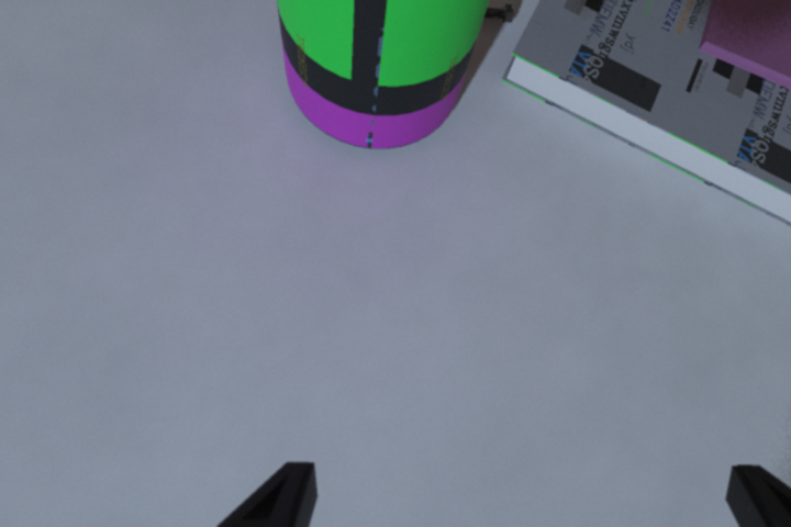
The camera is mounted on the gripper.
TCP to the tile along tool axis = 228 mm
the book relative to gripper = 115 mm to the right, 22 mm up, 206 mm forward
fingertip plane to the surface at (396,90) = 150 mm
